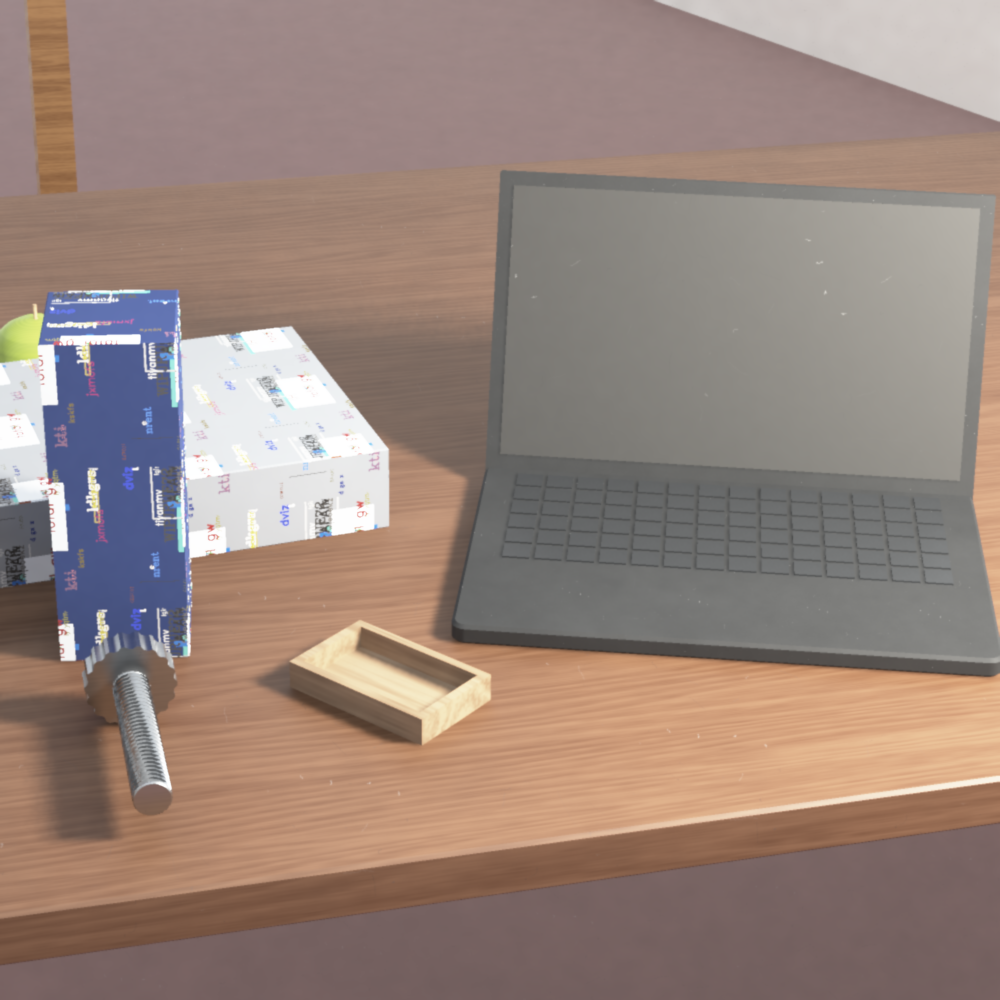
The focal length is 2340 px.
**Question:** How far is the box at (x=116, y=467) to the tray at (x=390, y=681)?
A: 0.09 m
B: 0.04 m
C: 0.40 m
D: 0.19 m
**Answer:** D

**Question:** Less than 0.9 m from the camera: is that where the box at (x=116, y=467) is?
A: No
B: Yes
**Answer:** A

**Question:** I want to know how far the tray at (x=390, y=681) is from the camera.
A: 2.22 m
B: 6.82 m
C: 1.27 m
D: 3.89 m
**Answer:** C

**Question:** Could you figure out which of the spot at (x=139, y=779) and the laptop at (x=735, y=425) is farther away?
A: the spot at (x=139, y=779)
B: the laptop at (x=735, y=425)
**Answer:** B

**Question:** Find the depth of the spot at (x=724, y=783).
A: 1.19 m
B: 0.67 m
C: 0.38 m
D: 2.11 m
**Answer:** A

**Question:** Less than 2 m between the lens and the bolt at (x=135, y=702)?
A: Yes
B: No
**Answer:** A

**Question:** The spot at (x=738, y=595) is how far from the camera?
A: 1.34 m
B: 0.38 m
C: 0.71 m
**Answer:** A

**Question:** distance from camera to the spot at (x=568, y=262)?
A: 1.47 m
B: 0.99 m
**Answer:** A

